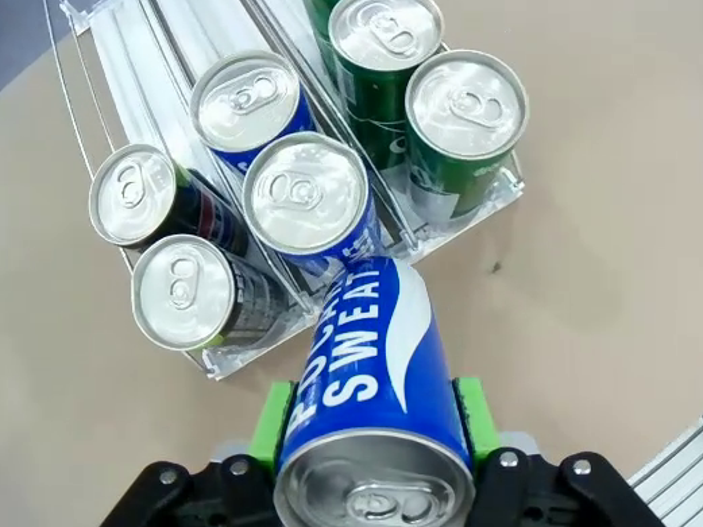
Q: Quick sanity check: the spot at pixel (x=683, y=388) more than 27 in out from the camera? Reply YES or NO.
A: NO.
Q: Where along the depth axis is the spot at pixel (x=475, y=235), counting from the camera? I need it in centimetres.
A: Maybe 32.5 cm.
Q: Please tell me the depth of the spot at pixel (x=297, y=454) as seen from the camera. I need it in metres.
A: 0.101 m from the camera.
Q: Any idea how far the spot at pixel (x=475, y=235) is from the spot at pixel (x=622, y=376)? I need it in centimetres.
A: It comes to 14.8 cm.
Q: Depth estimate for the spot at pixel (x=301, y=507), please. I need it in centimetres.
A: It's roughly 10.7 cm from the lens.
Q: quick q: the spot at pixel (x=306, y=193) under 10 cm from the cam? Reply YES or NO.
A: NO.
